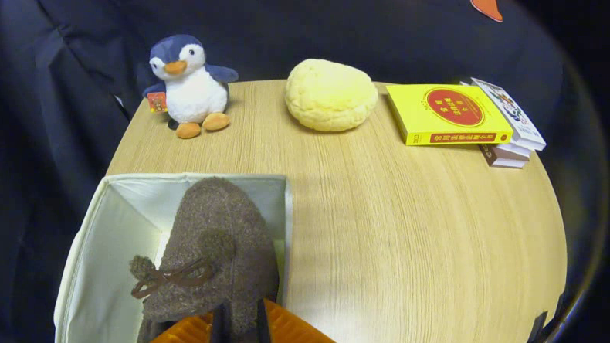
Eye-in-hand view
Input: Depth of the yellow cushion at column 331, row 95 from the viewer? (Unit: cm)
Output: approx. 40.5 cm
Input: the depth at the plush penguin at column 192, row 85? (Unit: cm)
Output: approx. 40.4 cm
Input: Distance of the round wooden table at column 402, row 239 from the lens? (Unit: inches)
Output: approx. 14.1 in
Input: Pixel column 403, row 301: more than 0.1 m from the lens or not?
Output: yes
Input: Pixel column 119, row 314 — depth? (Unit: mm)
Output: approx. 183 mm
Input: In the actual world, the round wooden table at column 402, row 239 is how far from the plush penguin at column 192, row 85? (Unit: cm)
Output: approx. 45.7 cm
